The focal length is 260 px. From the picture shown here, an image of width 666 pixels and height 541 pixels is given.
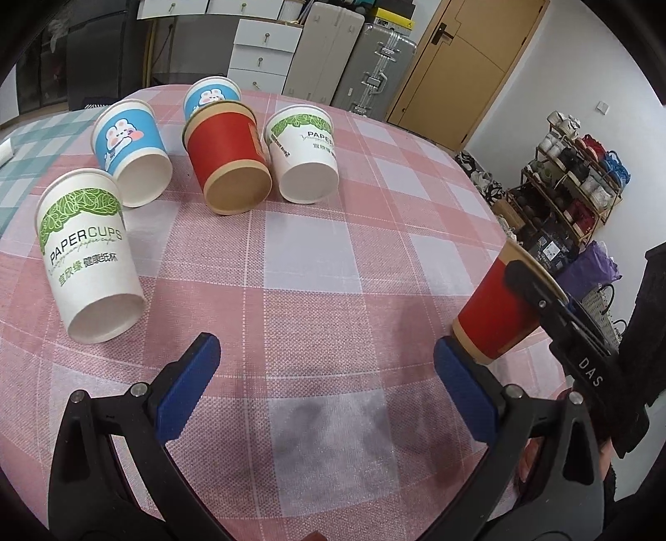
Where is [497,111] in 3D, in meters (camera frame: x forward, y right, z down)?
(2.060, 1.956, -1.753)

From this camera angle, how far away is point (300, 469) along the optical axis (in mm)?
112

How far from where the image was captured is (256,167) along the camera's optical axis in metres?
0.17

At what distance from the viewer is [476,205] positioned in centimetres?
40.8

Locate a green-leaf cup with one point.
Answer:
(90,254)

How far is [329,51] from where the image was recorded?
1.12 m

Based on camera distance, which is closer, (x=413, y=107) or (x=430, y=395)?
(x=430, y=395)

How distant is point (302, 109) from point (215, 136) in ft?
0.33

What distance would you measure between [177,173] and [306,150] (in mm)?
132

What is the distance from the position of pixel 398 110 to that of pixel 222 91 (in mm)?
2416

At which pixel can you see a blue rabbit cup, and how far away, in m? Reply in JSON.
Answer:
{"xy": [133, 152], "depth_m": 0.139}

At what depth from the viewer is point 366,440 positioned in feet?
0.44

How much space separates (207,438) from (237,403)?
1.17 inches

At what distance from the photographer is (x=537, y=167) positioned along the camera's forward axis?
1401 millimetres

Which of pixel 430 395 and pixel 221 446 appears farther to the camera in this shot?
pixel 430 395

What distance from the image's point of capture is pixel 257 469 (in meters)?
0.10

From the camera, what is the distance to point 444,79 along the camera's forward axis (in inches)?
71.07

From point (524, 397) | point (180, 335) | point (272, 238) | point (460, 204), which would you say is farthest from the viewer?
point (460, 204)

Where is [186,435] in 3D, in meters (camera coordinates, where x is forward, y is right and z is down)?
(0.103, -0.078, 0.095)
